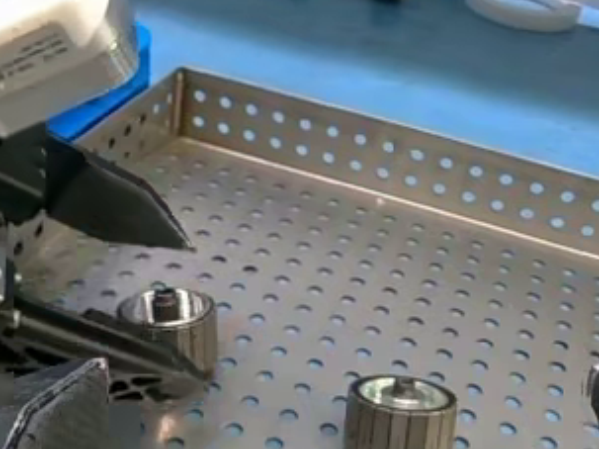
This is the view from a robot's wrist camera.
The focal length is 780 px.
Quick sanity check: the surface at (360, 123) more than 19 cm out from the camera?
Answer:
Yes.
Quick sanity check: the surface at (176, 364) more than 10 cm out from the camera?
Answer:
Yes.
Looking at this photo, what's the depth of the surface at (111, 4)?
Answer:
About 17.7 cm.
